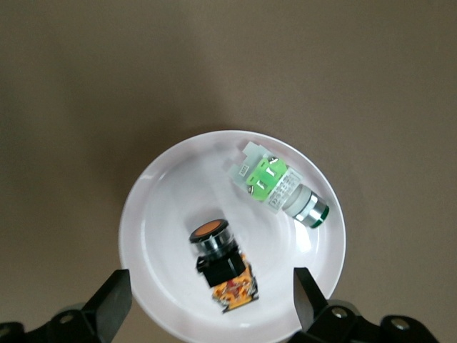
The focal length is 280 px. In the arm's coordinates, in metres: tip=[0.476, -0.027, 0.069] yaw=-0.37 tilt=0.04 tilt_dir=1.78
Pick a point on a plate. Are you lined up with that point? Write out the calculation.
Plate: pixel (164, 222)
Where the gripper would land: (216, 245)
Error right in the image ≈ -0.047 m
Error up in the image ≈ 0.010 m
Image right, in the arm's axes = (cos(yaw), sin(yaw)) = (cos(-0.37), sin(-0.37)) = (0.932, -0.362)
Image up, in the arm's axes = (-sin(yaw), cos(yaw)) = (0.362, 0.932)
Move = error right · image right + error up · image up = -0.047 · (0.932, -0.362) + 0.010 · (0.362, 0.932) = (-0.040, 0.026) m
Target = tip + move = (0.476, -0.027) + (-0.040, 0.026) = (0.436, -0.001) m
Distance to move = √((-0.040)² + 0.026²) = 0.048 m
Lined up (within 0.02 m)? 0.048 ≥ 0.02, so no
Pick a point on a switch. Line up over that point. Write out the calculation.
Switch: pixel (222, 268)
Where the gripper would land: (216, 245)
Error right in the image ≈ 0.004 m
Error up in the image ≈ -0.019 m
Image right, in the arm's axes = (cos(yaw), sin(yaw)) = (cos(-0.37), sin(-0.37)) = (0.932, -0.362)
Image up, in the arm's axes = (-sin(yaw), cos(yaw)) = (0.362, 0.932)
Move = error right · image right + error up · image up = 0.004 · (0.932, -0.362) + (-0.019) · (0.362, 0.932) = (-0.003, -0.019) m
Target = tip + move = (0.476, -0.027) + (-0.003, -0.019) = (0.473, -0.046) m
Distance to move = √((-0.003)² + (-0.019)²) = 0.019 m
Lined up before moving (within 0.02 m)? 0.019 < 0.02, so yes
